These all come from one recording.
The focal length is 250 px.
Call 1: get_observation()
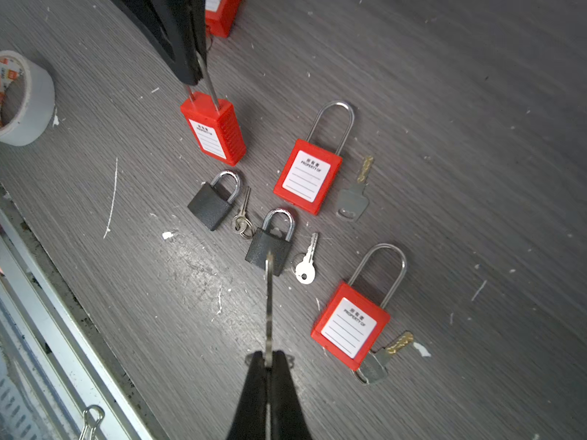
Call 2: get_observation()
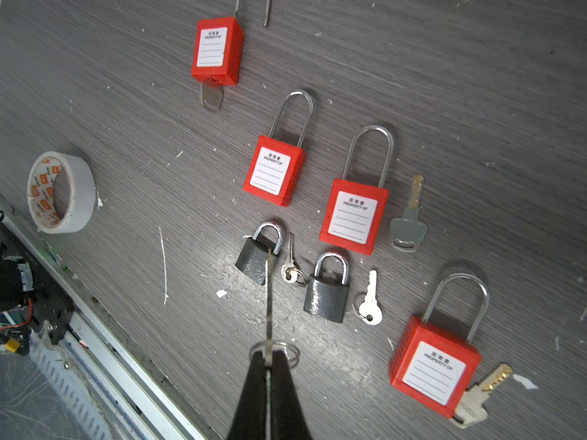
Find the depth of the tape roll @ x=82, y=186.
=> Approx. 10 inches
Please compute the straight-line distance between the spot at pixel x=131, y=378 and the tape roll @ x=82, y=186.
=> Approx. 9 inches
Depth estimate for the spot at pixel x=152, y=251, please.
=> Approx. 10 inches
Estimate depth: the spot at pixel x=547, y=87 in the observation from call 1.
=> Approx. 8 inches
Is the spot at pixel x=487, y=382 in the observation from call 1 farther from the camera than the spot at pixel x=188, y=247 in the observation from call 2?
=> No
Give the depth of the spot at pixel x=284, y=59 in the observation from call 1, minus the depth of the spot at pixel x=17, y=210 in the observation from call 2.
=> -4 inches
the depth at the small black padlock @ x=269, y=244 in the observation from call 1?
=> Approx. 8 inches
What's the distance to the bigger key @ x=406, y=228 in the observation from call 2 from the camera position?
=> Approx. 8 inches
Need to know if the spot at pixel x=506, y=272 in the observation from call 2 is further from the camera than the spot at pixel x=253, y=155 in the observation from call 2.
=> No
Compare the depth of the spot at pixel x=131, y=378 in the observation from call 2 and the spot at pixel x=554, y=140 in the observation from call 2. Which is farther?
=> The spot at pixel x=131, y=378 in the observation from call 2
